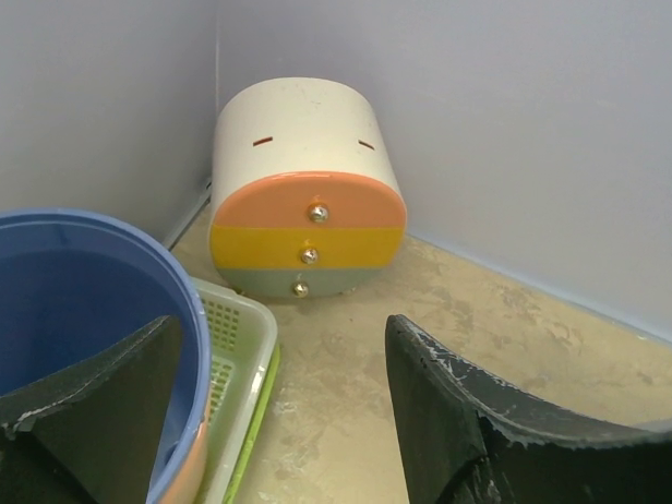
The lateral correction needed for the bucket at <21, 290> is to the left.
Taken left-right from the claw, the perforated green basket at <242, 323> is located 0.069 metres left.
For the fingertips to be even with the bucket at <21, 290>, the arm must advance 0.147 metres.
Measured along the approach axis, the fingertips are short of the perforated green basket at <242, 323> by 0.216 metres.
